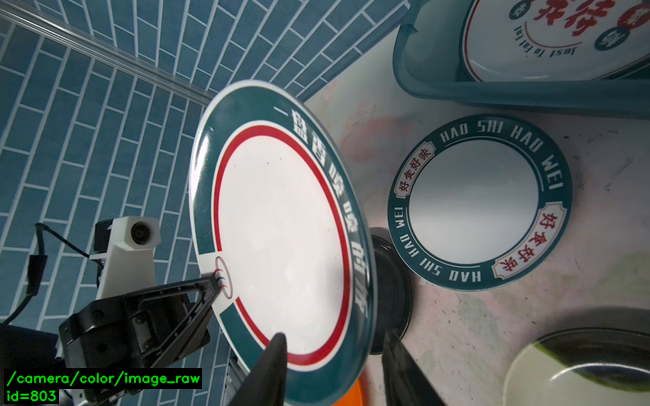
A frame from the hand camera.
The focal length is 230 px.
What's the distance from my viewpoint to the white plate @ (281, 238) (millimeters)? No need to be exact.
139 millimeters

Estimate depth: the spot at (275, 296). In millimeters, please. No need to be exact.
151 millimeters

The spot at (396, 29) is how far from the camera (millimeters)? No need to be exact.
403 millimeters

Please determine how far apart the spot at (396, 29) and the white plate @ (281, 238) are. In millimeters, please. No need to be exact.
439 millimeters

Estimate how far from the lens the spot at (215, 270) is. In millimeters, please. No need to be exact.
189 millimeters

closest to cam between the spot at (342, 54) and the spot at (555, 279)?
the spot at (555, 279)

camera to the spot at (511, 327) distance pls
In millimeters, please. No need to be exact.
213 millimeters

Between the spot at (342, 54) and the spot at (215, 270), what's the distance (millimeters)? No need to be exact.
509 millimeters

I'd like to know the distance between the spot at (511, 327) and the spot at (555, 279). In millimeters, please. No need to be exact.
55 millimeters

